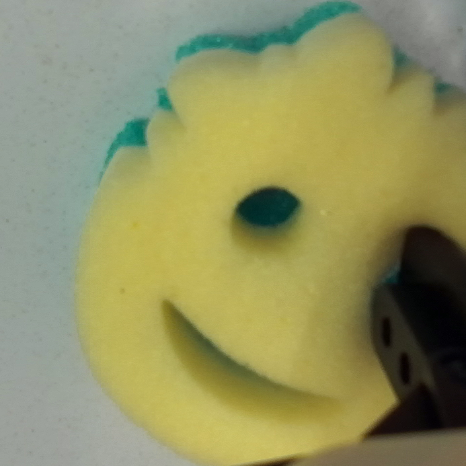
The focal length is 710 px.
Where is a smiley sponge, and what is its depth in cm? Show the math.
Pixel: (309, 150)
Opposite edges: (144, 427), (405, 59)
Size in the image = sqrt((405 - 144)**2 + (427 - 59)**2) = 451 px
True size ~ 9.6 cm
Distance from the camera = focal length * true size / size in the image = 710 * 9.6 / 451 = 15.1 cm
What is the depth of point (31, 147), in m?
0.172
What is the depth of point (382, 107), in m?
0.136
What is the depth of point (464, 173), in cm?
14.1
